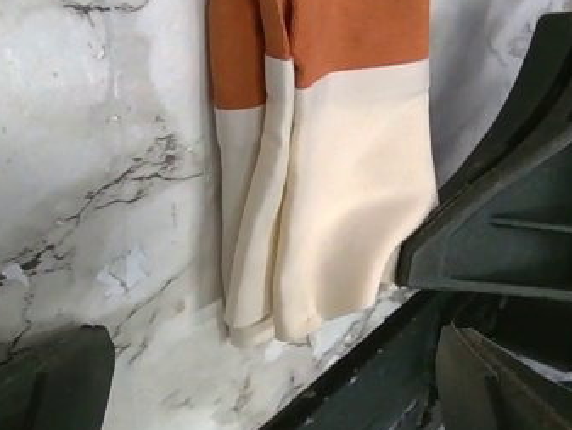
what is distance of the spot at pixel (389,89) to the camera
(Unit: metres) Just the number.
0.195

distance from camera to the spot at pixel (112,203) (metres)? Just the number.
0.146

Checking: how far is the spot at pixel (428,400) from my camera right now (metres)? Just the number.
0.405

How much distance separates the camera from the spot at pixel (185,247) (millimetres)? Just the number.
172

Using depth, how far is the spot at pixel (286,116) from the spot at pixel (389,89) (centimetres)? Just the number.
4.7

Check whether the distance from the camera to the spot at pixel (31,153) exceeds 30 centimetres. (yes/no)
no

